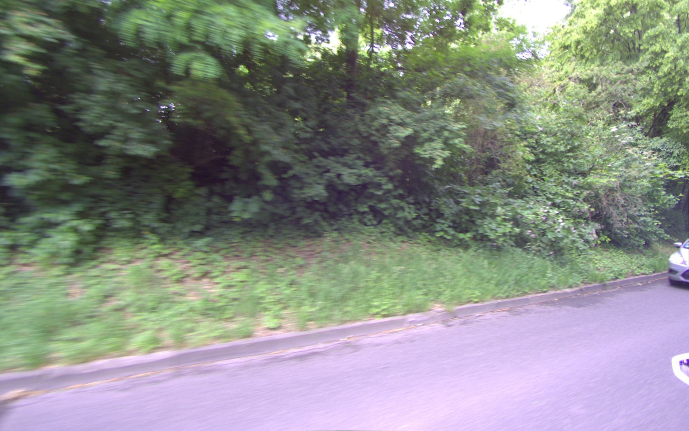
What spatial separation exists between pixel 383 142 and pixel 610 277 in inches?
266

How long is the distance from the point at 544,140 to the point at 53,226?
12382 mm

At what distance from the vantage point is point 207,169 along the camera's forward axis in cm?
724

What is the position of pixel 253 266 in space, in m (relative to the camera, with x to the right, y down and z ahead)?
(-1.45, 0.71, 5.45)

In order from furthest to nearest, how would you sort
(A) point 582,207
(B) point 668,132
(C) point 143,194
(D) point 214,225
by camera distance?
(B) point 668,132 → (A) point 582,207 → (D) point 214,225 → (C) point 143,194

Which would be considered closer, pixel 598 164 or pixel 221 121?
pixel 221 121

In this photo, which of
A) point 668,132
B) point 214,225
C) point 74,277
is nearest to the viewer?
point 74,277

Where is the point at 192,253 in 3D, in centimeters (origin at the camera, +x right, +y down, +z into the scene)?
(-238, 52, 545)

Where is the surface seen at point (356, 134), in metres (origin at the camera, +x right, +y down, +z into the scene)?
(0.19, -1.65, 7.29)

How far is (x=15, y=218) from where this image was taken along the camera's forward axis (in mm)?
4921

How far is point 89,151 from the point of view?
568cm

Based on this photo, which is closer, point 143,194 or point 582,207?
point 143,194

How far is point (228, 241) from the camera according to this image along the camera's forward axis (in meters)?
6.00

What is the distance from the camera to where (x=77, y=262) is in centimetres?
474

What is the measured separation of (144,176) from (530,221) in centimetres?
918

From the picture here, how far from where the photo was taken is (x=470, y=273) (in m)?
6.68

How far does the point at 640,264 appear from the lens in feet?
34.5

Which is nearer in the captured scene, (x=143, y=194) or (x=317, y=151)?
(x=143, y=194)

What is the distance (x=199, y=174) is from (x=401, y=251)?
174 inches

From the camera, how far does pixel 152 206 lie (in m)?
5.60

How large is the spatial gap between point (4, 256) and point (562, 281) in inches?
378

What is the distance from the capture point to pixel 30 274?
438 cm

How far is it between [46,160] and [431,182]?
23.4 ft
